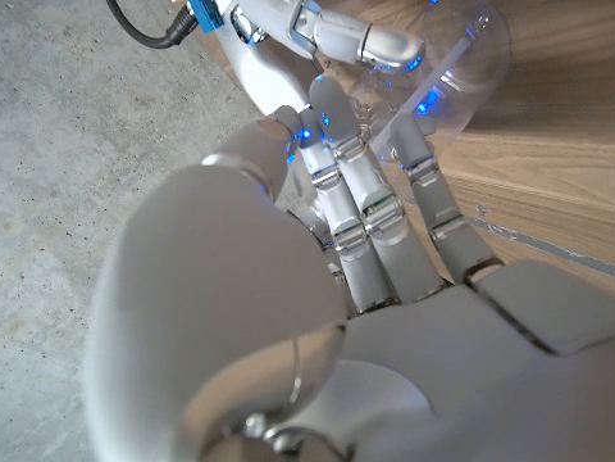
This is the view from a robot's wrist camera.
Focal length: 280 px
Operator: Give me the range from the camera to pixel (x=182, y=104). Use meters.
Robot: 0.685 meters
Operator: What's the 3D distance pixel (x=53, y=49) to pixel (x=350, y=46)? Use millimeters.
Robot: 688 millimeters
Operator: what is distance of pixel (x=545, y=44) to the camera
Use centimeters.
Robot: 15.1 centimeters
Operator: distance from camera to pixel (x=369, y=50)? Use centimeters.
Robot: 14.4 centimeters
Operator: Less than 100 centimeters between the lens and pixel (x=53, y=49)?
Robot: yes
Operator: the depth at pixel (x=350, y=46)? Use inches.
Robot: 5.8 inches
